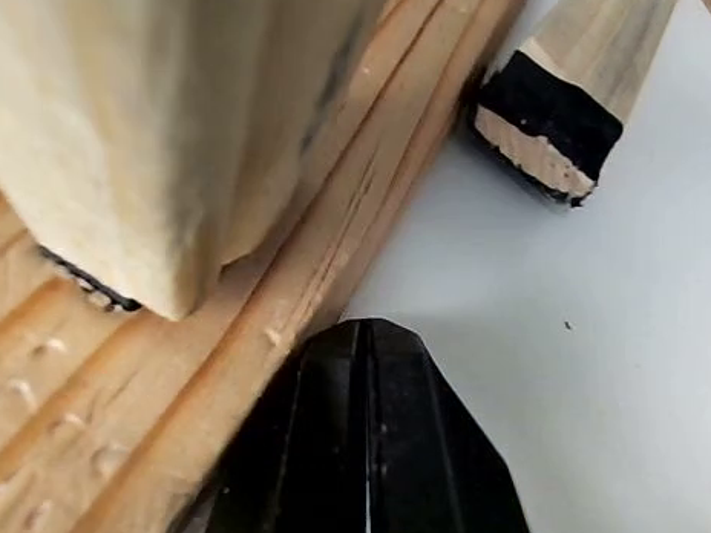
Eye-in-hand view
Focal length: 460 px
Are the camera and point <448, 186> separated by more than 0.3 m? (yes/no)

No

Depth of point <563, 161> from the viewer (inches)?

4.8 in

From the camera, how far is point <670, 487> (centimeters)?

9.2 cm

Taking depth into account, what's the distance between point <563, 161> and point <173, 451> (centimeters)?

11.2 cm

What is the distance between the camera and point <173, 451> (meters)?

0.062 m

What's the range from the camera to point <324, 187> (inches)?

3.5 in

